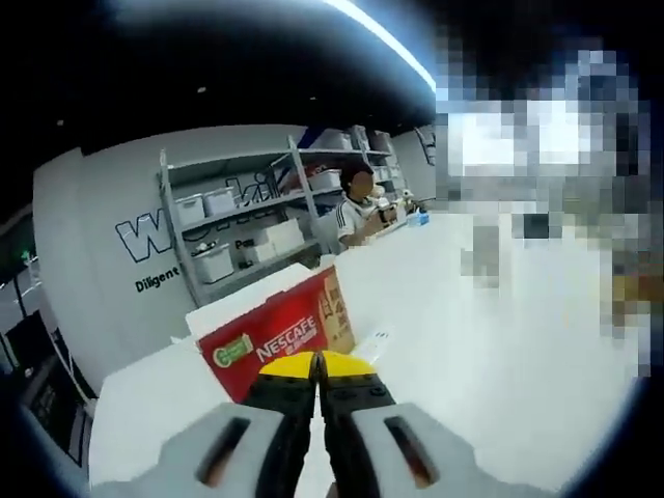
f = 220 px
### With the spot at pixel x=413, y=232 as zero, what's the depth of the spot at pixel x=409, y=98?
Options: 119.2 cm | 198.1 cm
198.1 cm

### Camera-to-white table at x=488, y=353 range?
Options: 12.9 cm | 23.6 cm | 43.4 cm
23.6 cm

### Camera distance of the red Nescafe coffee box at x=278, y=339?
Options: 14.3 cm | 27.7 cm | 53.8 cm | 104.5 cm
27.7 cm

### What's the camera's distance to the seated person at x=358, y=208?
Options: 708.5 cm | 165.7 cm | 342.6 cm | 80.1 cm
165.7 cm

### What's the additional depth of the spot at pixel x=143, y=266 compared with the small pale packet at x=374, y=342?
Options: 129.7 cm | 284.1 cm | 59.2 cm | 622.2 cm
129.7 cm

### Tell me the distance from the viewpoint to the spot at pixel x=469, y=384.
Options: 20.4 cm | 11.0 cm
20.4 cm

